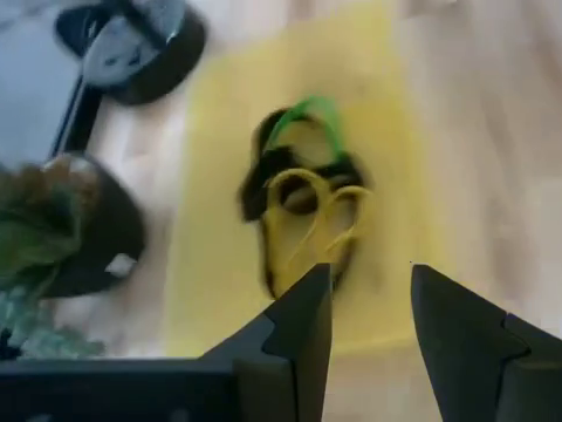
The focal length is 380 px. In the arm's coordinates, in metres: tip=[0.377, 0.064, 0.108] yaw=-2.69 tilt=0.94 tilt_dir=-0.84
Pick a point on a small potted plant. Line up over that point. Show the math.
Small potted plant: at (52, 229)
Going straight down, the gripper lands at: (429, 349)
Error right in the picture ~ -0.186 m
Error up in the picture ~ 0.060 m
Picture right, in the arm's axes = (cos(yaw), sin(yaw)) = (cos(-2.69), sin(-2.69)) = (-0.900, -0.436)
Picture up, in the arm's axes = (-sin(yaw), cos(yaw)) = (0.436, -0.900)
Move = error right * picture right + error up * picture up = -0.186 * (-0.900, -0.436) + 0.060 * (0.436, -0.900) = (0.194, 0.027) m
Target = tip + move = (0.377, 0.064) + (0.194, 0.027) = (0.571, 0.091) m
Length of the move = sqrt(0.194**2 + 0.027**2) = 0.196 m
Lined up before moving (within 0.02 m)? 0.196 >= 0.02, so no
